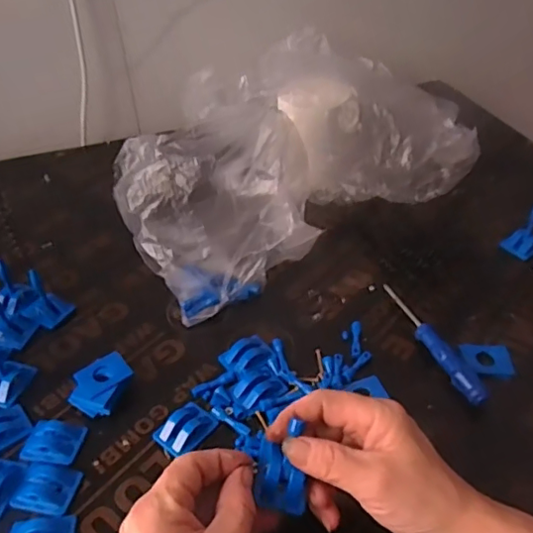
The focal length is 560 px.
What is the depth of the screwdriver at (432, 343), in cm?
50.3
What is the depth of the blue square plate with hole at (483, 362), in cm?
48.9
